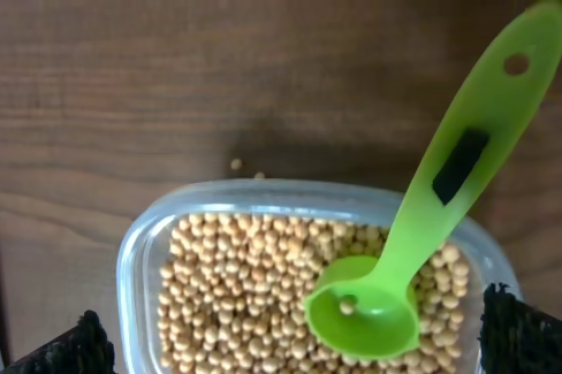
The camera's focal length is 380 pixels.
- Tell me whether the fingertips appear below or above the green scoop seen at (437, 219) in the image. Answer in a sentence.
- In the image, the fingertips are below the green scoop seen at (437, 219).
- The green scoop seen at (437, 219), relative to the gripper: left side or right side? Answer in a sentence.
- The green scoop seen at (437, 219) is positioned to the gripper's right.
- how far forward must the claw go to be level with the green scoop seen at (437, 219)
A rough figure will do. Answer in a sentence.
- Along where the gripper points, the separation between its tips and the green scoop seen at (437, 219) is 0.04 m.
